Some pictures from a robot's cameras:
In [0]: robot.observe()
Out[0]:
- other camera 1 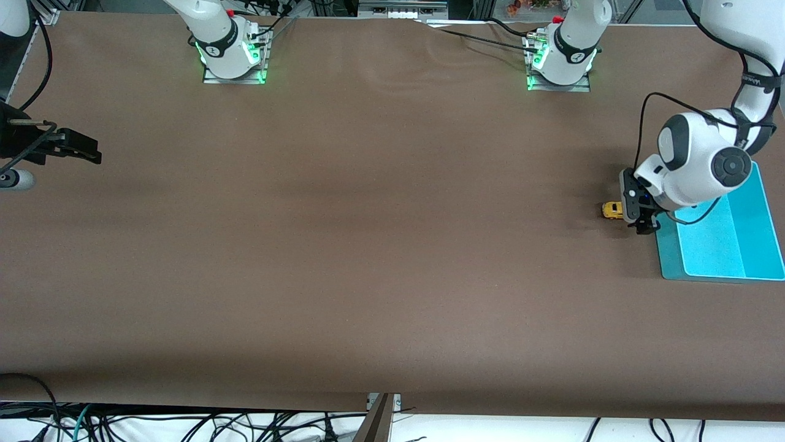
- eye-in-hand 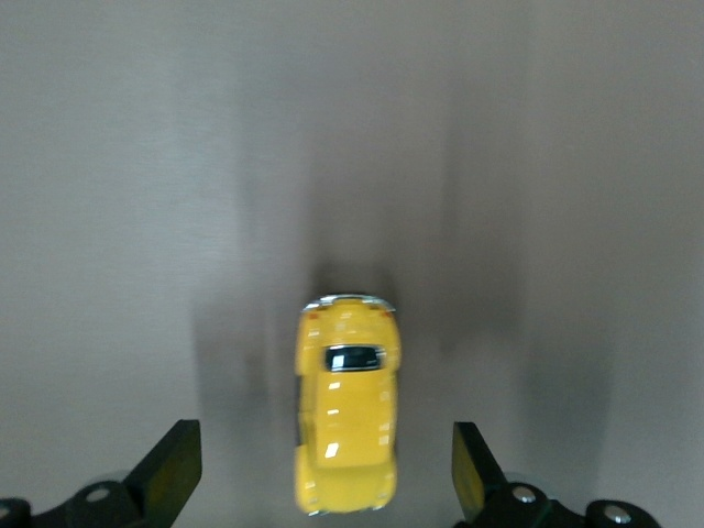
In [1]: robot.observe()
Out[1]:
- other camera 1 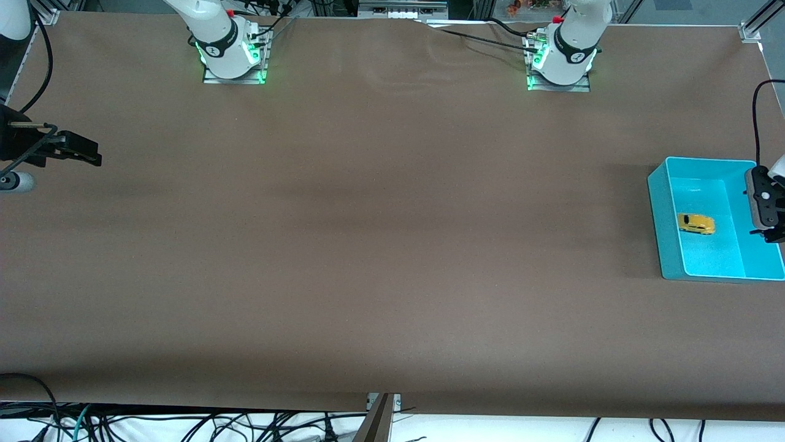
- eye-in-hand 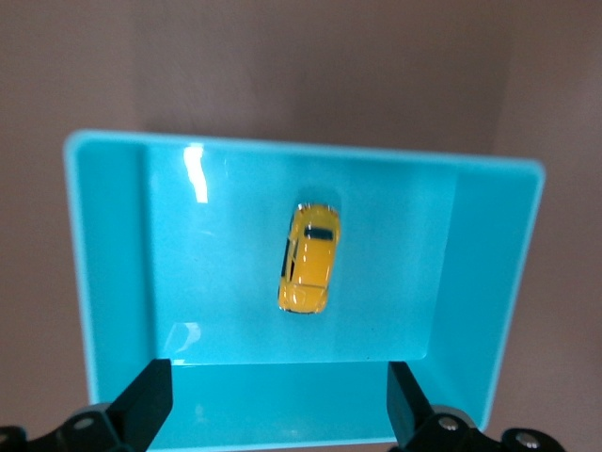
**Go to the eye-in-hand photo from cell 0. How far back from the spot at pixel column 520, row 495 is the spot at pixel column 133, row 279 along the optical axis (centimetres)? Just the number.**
6.0

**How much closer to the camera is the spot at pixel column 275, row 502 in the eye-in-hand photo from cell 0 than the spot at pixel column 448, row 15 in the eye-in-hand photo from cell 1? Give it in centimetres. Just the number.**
8.4

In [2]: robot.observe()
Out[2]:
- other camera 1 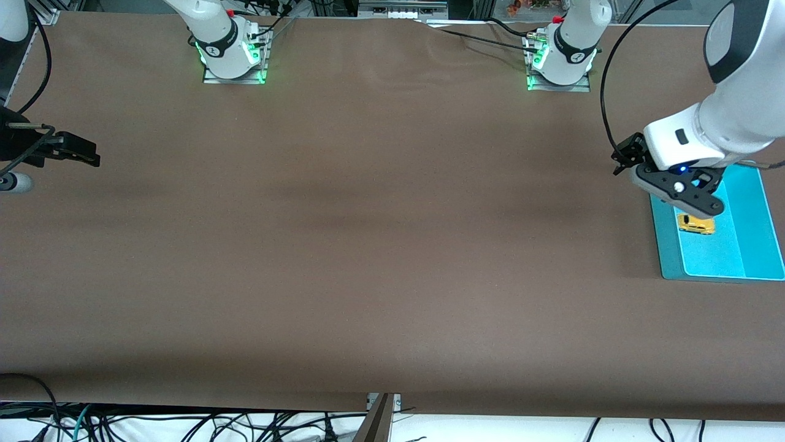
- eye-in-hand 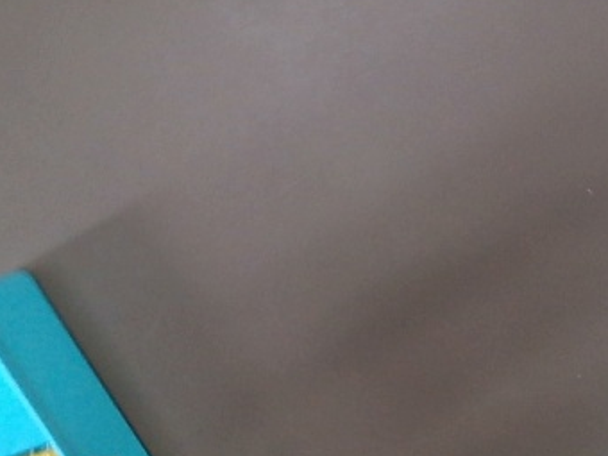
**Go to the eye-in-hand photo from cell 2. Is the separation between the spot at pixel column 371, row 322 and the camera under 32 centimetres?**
No

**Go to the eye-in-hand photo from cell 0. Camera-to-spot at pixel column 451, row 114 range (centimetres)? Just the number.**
16.4

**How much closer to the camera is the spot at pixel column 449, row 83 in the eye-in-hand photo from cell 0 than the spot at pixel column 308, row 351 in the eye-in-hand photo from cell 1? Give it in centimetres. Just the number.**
17.5

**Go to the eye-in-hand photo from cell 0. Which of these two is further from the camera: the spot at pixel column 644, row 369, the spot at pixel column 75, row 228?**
spot at pixel column 644, row 369

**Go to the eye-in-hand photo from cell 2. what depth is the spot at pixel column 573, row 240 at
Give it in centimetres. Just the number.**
48.7

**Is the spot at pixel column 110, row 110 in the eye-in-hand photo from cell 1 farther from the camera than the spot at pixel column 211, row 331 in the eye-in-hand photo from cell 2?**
No

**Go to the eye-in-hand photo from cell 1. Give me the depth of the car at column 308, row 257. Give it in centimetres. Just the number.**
27.9

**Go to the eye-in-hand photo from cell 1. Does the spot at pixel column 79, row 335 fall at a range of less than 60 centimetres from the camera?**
Yes

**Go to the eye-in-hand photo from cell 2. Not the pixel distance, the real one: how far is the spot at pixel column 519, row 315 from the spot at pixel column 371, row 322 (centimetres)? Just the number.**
11.1

